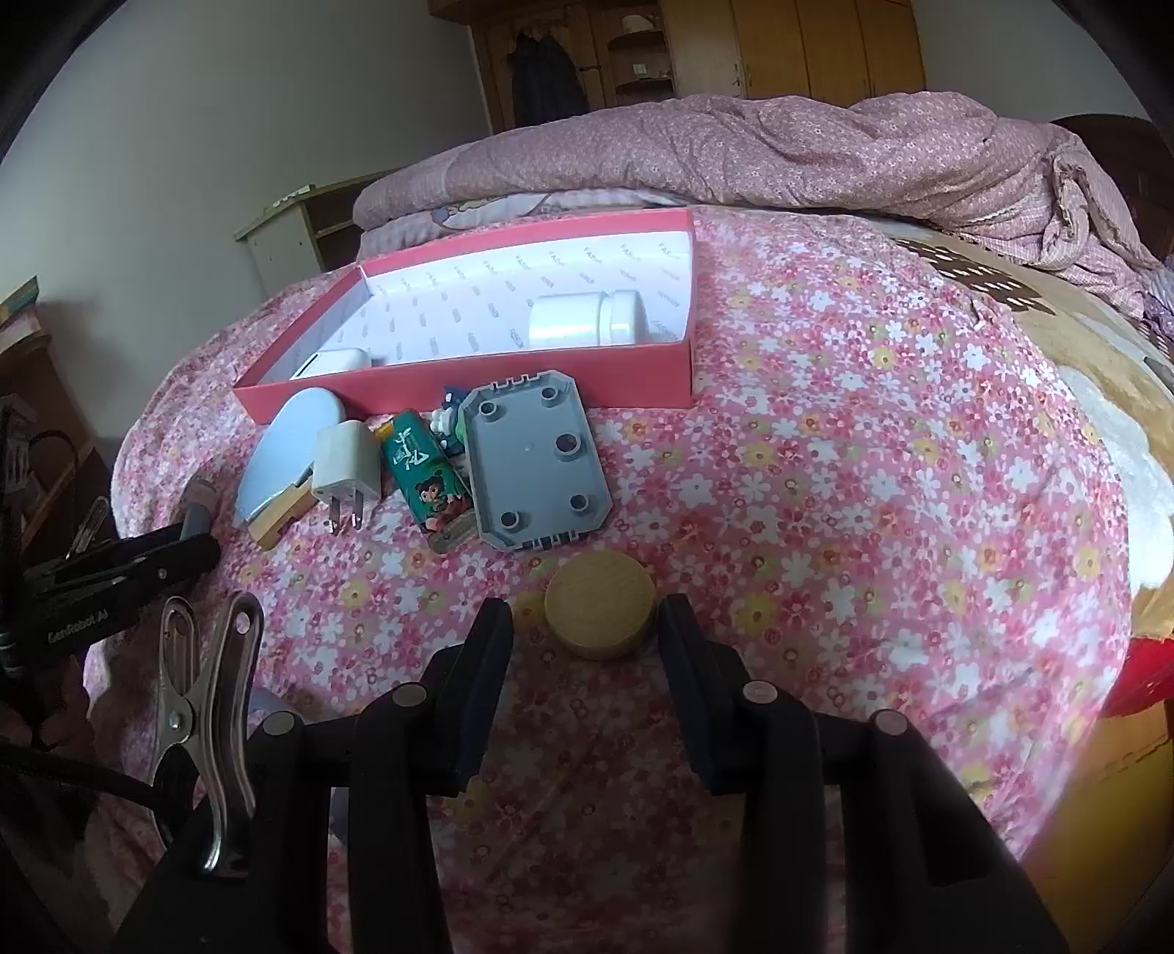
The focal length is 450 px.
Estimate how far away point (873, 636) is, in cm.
10.5
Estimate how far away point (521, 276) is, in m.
0.291
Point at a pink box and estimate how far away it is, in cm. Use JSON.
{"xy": [469, 382], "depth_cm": 18.3}
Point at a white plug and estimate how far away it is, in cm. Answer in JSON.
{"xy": [344, 461], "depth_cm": 16.1}
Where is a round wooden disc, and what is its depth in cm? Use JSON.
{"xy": [600, 602], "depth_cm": 11.9}
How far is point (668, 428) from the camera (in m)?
0.172
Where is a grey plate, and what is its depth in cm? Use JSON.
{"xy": [535, 458], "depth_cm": 16.0}
